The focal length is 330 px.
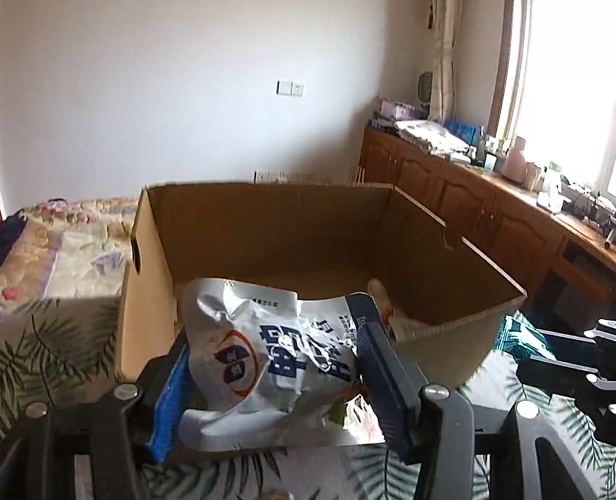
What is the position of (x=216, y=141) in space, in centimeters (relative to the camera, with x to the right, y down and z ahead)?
(-54.3, -65.5, 182.5)

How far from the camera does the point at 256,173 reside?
2041 millimetres

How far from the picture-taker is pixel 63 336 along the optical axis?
25.2 centimetres

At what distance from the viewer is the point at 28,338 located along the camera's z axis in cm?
23.3

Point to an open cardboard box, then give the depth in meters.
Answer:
(266,232), 0.371 meters

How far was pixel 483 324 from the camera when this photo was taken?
21.2 cm

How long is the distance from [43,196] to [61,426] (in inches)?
85.51

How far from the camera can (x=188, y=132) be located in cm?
172.1

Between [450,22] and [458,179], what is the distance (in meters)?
1.062

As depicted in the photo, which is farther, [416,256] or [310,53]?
[310,53]

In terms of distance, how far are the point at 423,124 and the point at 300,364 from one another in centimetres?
197.7

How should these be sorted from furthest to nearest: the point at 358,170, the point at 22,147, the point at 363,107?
the point at 358,170, the point at 363,107, the point at 22,147

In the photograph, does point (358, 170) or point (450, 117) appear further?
point (358, 170)

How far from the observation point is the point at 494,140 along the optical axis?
1549 mm

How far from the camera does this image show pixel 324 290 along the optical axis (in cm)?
39.9

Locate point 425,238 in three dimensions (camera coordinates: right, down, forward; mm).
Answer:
(134, -13, 353)

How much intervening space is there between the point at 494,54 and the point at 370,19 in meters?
0.833

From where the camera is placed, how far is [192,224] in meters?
0.331
